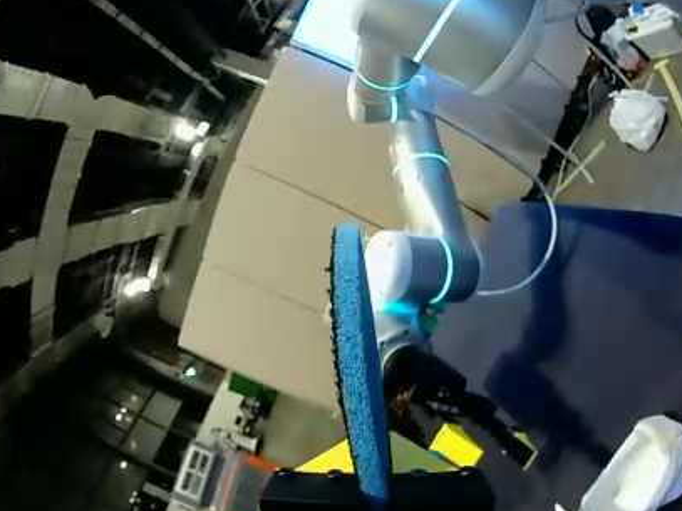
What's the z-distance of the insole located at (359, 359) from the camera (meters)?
0.08

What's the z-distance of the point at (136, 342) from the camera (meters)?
6.89

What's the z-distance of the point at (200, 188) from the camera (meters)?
7.09

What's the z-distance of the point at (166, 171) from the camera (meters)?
6.58

